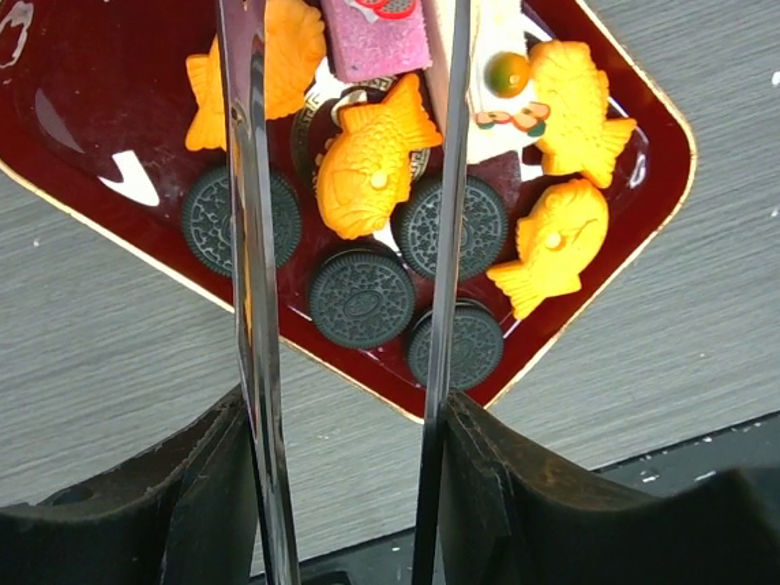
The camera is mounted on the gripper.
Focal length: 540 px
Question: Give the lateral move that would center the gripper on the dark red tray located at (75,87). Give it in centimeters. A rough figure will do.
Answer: Left 10 cm.

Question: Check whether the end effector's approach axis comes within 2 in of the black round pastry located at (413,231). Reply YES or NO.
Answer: YES.

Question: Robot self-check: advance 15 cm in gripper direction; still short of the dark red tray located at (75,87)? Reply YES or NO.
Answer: NO.

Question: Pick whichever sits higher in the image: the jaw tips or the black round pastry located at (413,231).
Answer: The black round pastry located at (413,231).

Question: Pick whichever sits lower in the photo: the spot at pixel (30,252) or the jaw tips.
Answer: The jaw tips.

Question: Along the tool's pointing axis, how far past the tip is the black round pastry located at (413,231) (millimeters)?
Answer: 87 mm.

